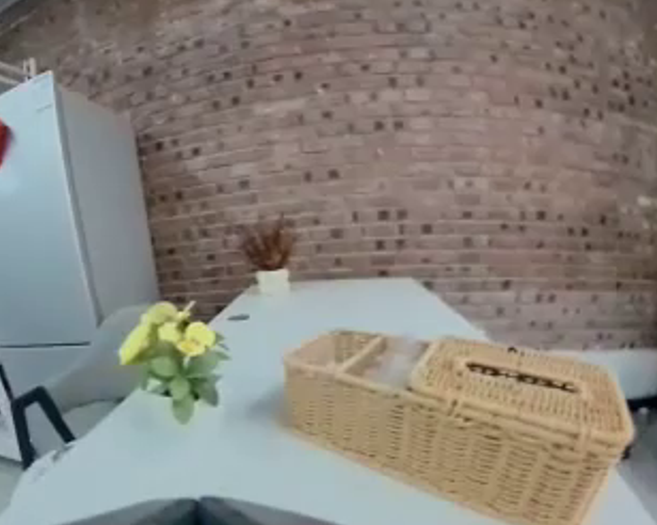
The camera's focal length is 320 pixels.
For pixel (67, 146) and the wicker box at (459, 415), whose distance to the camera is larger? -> pixel (67, 146)
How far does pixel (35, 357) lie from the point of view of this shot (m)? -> 0.764
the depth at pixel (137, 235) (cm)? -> 116.4
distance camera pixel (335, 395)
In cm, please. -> 29.9
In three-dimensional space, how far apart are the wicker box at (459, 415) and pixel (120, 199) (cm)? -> 123.5
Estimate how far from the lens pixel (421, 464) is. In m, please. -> 0.259
